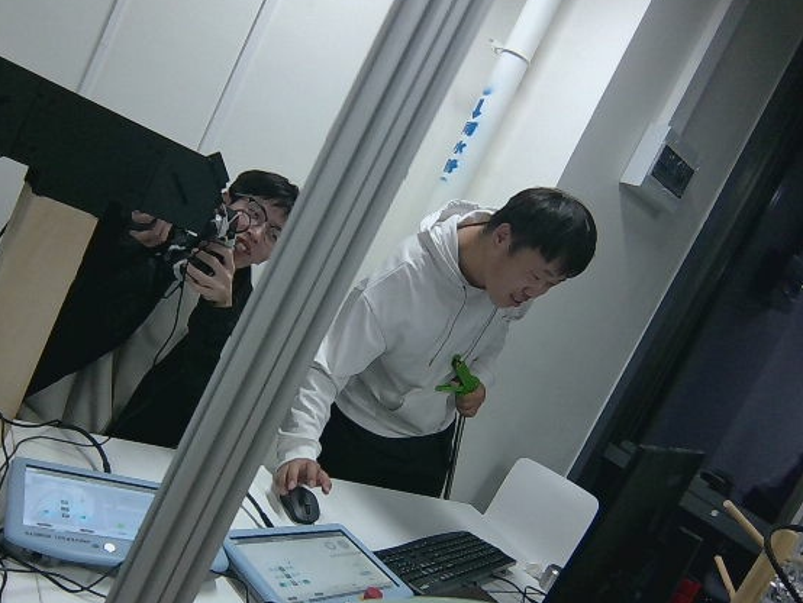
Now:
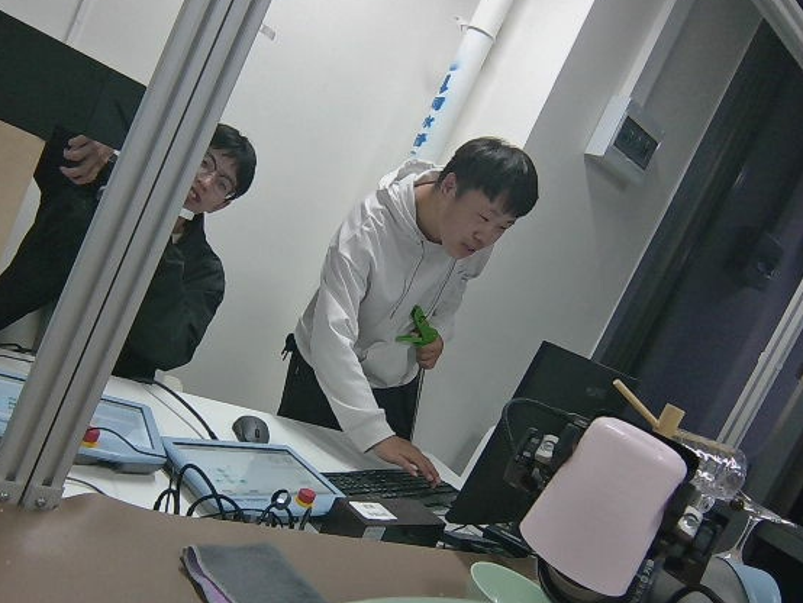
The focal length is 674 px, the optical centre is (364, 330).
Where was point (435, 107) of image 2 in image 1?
[467, 133]
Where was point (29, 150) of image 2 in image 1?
[81, 228]
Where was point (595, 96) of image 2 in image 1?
[633, 123]
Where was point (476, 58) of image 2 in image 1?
[510, 82]
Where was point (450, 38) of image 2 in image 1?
[483, 60]
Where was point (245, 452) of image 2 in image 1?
[302, 540]
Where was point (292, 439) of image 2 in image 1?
[341, 511]
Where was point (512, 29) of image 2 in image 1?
[548, 52]
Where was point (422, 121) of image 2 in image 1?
[453, 146]
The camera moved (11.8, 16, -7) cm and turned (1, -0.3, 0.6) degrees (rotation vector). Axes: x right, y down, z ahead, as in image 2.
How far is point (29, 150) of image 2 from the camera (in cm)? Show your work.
Match in image 1: (81, 228)
Lens distortion: small
Corrected for the turn = (81, 228) rotated by (-1, 0.3, -0.6) degrees = (85, 243)
Disparity in y = 243 - 150 = 93 px
Pixels from centre = 243 - 330 = -87 px
Depth = (focal length * move down - pixels from centre * move ahead) / disparity = (674 * 16 - (-87) * (-7)) / 93 = (10784 - 609) / 93 = 10175 / 93 = 109.4 cm
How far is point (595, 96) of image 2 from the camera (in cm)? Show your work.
Match in image 1: (633, 123)
Lens distortion: small
Corrected for the turn = (633, 123) rotated by (-1, 0.3, -0.6) degrees = (634, 133)
Disparity in x = 634 - 595 = 39 px
Pixels from centre = 634 - 364 = 270 px
Depth = (focal length * move right - pixels from centre * move ahead) / disparity = (674 * 11.8 - 270 * (-7)) / 39 = (7953.2 - (-1890)) / 39 = 9843.2 / 39 = 252.4 cm
